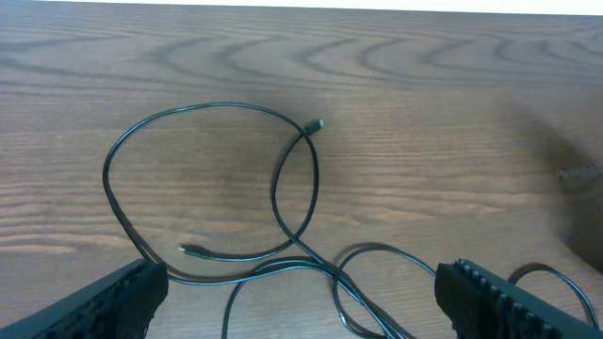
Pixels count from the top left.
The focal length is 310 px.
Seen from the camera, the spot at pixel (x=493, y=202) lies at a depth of 40 cm.
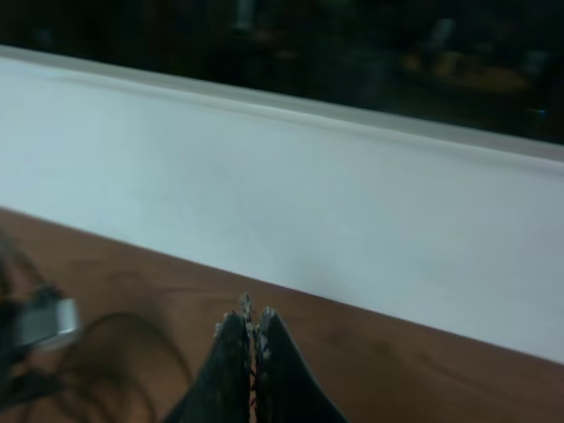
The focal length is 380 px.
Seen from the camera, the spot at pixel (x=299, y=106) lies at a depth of 60 cm.
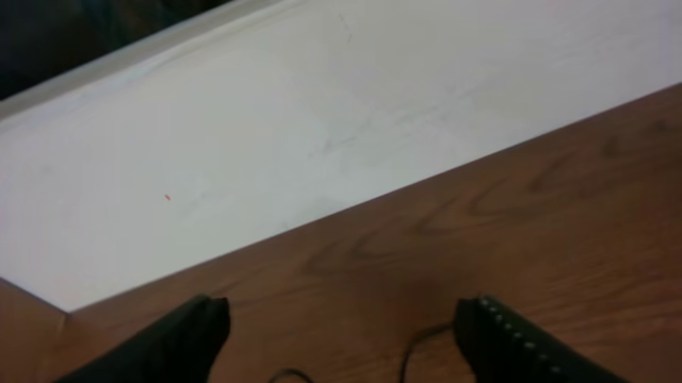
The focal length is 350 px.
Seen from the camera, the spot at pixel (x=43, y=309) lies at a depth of 65 cm.
